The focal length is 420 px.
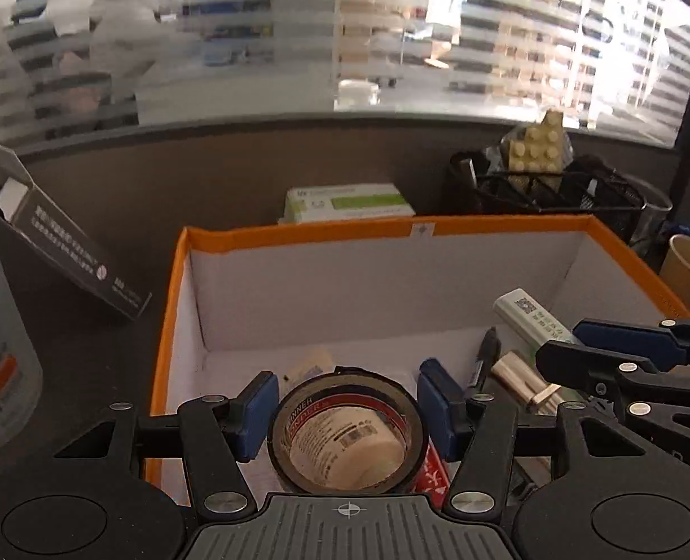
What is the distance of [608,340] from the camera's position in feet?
0.551

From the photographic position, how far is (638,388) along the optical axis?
0.112m

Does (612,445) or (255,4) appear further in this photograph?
(255,4)

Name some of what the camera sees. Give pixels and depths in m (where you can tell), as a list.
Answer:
- dark desktop (85, 356): 0.276 m
- orange box (294, 231): 0.237 m
- tape roll (350, 432)

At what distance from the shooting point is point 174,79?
27.2 cm

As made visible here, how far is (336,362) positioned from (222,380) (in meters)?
0.081

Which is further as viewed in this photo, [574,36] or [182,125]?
[574,36]

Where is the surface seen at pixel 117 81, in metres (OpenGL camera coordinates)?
(-0.172, 0.149, -0.258)

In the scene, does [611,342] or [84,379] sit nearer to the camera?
[611,342]

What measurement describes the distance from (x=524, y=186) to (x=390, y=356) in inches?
7.91

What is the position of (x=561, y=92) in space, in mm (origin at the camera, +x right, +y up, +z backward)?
(219, 190, -356)

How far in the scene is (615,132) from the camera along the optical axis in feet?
1.322

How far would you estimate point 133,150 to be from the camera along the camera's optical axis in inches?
11.34

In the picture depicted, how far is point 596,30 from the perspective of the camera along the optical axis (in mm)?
316

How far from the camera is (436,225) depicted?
0.256m

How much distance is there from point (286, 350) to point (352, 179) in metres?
0.156

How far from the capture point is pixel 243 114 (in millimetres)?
305

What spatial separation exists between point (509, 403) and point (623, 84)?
18.07 inches
